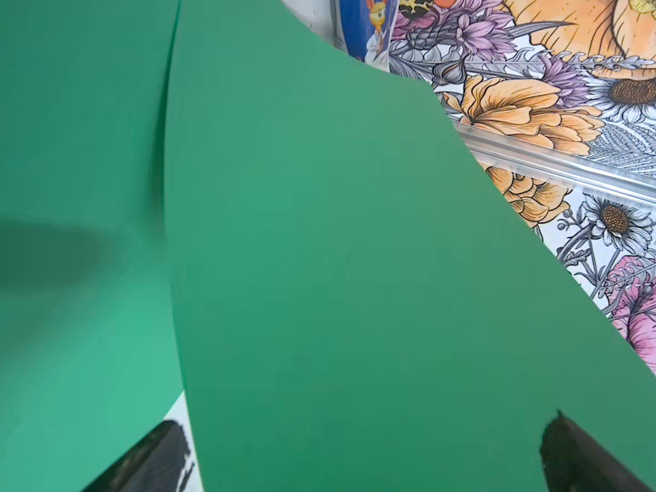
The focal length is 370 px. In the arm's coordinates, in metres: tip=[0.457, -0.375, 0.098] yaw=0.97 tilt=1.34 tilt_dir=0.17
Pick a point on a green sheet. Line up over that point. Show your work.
Green sheet: at (13, 14)
Spot straight below the gripper: (66, 321)
Gap right in the image ~ 0.052 m, ignoring height (the point only appears left of the landing spot because of the viewpoint)
Gap up in the image ~ 0.051 m
Image right, in the arm's axes = (cos(yaw), sin(yaw)) = (cos(0.97), sin(0.97)) = (0.565, 0.825)
Image up, in the arm's axes = (-sin(yaw), cos(yaw)) = (-0.825, 0.565)
Move = gap right * image right + gap up * image up = 0.052 * (0.565, 0.825) + 0.051 * (-0.825, 0.565) = (-0.013, 0.072) m
Target = tip + move = (0.457, -0.375) + (-0.013, 0.072) = (0.444, -0.303) m
Distance to move = sqrt((-0.013)**2 + 0.072**2) = 0.073 m
Lined up to begin with (within 0.02 m)? 0.073 >= 0.02, so no
